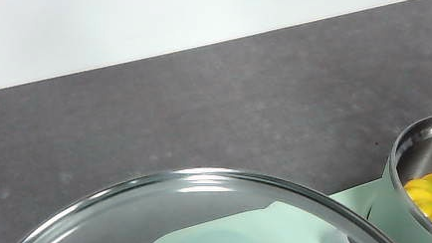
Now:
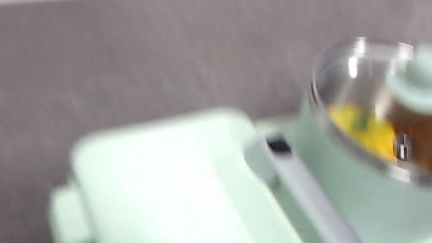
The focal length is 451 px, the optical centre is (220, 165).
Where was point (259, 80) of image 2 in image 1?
[325, 134]
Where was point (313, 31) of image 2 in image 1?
[377, 74]
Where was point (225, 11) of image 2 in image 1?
[283, 62]
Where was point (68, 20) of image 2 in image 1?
[130, 89]
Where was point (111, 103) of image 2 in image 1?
hidden
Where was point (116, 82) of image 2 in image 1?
[180, 150]
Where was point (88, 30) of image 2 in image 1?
[149, 97]
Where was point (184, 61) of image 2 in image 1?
[246, 120]
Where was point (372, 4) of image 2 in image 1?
out of view
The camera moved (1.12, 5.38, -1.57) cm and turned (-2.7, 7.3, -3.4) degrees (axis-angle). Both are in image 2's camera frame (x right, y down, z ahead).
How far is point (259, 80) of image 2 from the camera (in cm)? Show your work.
Same point in image 1: (325, 134)
Lens distortion: small
Without the rotation = (325, 134) rotated by (2.7, -7.3, 3.4) degrees = (268, 118)
Parallax in y = 118 - 80 = 38 px
Pixels from centre = 118 - 165 = -47 px
Depth = (focal length * move down - pixels from centre * move ahead) / parallax = (451 * 5.38 - (-47) * (-1.57)) / 38 = (2426.38 - 73.79) / 38 = 2352.59 / 38 = 61.9 cm
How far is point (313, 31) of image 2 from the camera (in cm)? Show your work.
Same point in image 1: (377, 74)
Lens distortion: small
Without the rotation = (377, 74) rotated by (2.7, -7.3, 3.4) degrees = (322, 63)
Parallax in y = 63 - 31 = 32 px
Pixels from centre = 63 - 165 = -102 px
Depth = (focal length * move down - pixels from centre * move ahead) / parallax = (451 * 5.38 - (-102) * (-1.57)) / 32 = (2426.38 - 160.14) / 32 = 2266.24 / 32 = 70.8 cm
